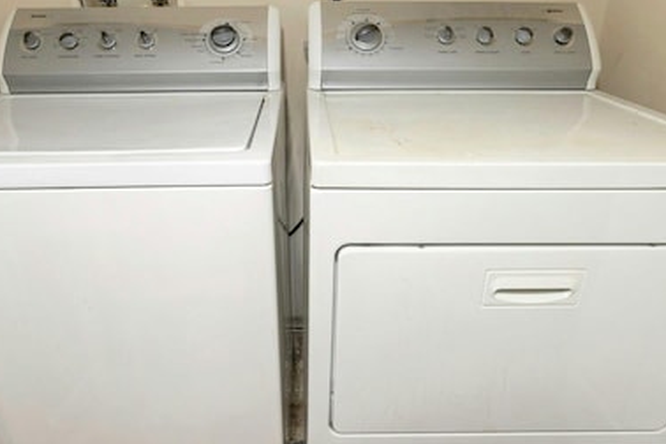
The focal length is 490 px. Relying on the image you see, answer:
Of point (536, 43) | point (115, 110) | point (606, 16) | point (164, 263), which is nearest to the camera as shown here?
point (164, 263)

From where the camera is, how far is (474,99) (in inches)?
44.4

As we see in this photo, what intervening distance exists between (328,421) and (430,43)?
2.93 feet

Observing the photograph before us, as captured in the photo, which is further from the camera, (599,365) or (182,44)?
(182,44)

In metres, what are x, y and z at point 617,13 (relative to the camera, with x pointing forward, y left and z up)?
(1.46, -0.84, 0.62)

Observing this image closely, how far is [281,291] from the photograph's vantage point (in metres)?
0.94

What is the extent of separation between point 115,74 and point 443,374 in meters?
1.00

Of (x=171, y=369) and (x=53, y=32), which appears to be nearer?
(x=171, y=369)

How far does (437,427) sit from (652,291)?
442 mm

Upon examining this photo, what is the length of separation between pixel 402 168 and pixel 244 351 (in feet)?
1.41

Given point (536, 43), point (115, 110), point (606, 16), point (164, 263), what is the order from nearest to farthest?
1. point (164, 263)
2. point (115, 110)
3. point (536, 43)
4. point (606, 16)

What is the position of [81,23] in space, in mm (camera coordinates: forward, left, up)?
(1191, 635, 502)

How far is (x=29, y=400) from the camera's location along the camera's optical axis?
2.95 feet

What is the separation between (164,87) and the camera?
119 cm

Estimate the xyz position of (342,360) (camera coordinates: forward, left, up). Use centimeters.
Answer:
(87, -2, -24)

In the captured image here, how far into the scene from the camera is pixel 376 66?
1188 mm

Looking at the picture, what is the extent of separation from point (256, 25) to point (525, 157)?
30.8 inches

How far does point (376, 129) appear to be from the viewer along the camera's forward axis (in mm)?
877

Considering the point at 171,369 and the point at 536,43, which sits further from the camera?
the point at 536,43

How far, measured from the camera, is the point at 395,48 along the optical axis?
119 cm

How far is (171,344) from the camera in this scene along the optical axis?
2.81 feet

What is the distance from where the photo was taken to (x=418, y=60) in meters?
1.19
